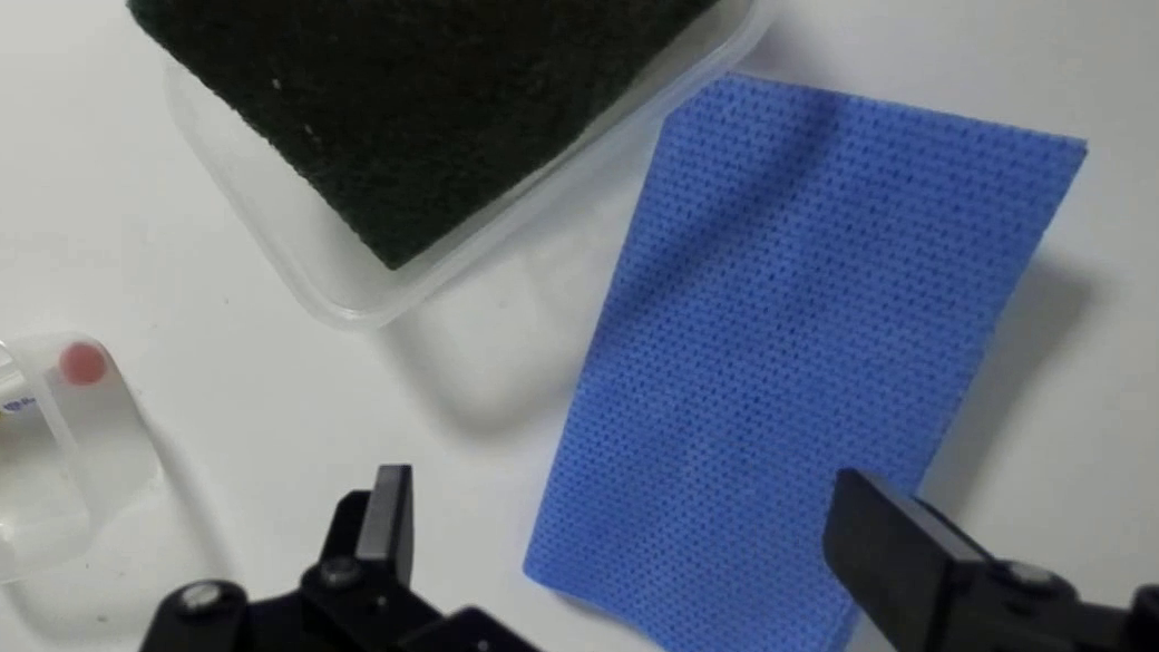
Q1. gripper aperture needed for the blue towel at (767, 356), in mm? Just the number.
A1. 117

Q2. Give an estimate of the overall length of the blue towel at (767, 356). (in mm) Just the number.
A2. 207

